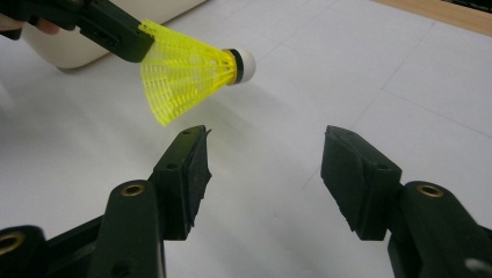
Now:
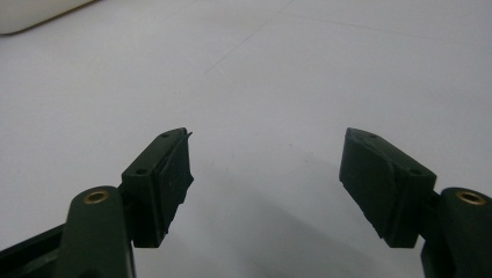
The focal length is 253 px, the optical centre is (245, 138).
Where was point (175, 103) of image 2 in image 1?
[272, 237]
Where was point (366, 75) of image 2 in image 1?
out of view
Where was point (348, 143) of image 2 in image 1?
on the gripper
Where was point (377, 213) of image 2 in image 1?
on the gripper
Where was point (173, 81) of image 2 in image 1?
[265, 195]
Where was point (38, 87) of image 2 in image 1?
[113, 169]
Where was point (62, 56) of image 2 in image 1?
[133, 118]
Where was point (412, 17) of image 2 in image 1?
out of view
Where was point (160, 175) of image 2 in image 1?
on the gripper
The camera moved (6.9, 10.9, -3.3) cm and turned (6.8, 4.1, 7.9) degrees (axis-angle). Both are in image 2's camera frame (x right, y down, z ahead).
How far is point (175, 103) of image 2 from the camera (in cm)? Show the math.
Match in image 1: (272, 237)
Lens distortion: small
With the camera's turn undone = (272, 237) rotated by (-6.8, -4.1, -7.9) degrees = (271, 269)
Parallax in y = 269 - 103 = 166 px
Pixels from centre = 269 - 138 = 131 px
Depth = (focal length * move down - pixels from centre * move ahead) / parallax = (253 * 10.9 - 131 * (-3.3)) / 166 = (2757.7 - (-432.3)) / 166 = 3190 / 166 = 19.2 cm
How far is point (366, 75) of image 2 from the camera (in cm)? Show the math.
Match in image 1: out of view, so can't triangulate
Depth by eye ≈ 19.5 cm
